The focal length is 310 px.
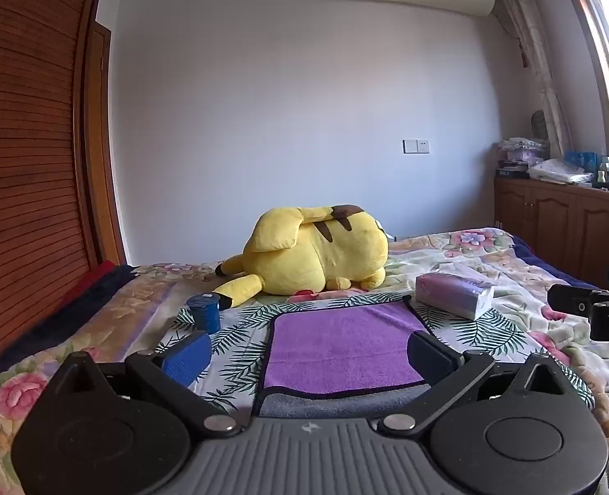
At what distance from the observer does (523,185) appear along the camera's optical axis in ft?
4.60

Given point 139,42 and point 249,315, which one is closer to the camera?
point 249,315

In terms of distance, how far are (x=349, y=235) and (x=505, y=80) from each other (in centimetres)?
187.5

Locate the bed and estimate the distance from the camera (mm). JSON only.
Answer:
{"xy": [525, 265], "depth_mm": 783}

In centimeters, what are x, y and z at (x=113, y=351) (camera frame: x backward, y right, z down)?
(-48.6, -37.8, 19.9)

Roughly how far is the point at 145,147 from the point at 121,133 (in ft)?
0.73

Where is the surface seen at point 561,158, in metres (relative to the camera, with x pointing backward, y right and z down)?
(-1.231, 1.474, -0.540)

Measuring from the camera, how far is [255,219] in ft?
5.81

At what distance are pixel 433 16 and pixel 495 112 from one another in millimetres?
770

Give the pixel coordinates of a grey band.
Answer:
(341, 403)

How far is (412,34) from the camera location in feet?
4.91

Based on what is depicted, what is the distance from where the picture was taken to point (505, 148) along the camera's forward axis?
1.54 m

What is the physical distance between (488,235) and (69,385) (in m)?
1.22

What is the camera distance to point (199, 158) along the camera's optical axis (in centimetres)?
167.4

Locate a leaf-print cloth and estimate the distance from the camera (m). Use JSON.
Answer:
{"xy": [472, 327], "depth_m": 0.479}

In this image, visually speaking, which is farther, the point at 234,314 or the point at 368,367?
the point at 234,314

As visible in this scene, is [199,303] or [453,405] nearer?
[453,405]

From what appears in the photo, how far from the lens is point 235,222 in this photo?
1.77 metres

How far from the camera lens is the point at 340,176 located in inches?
67.53

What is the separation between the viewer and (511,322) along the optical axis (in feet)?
1.53
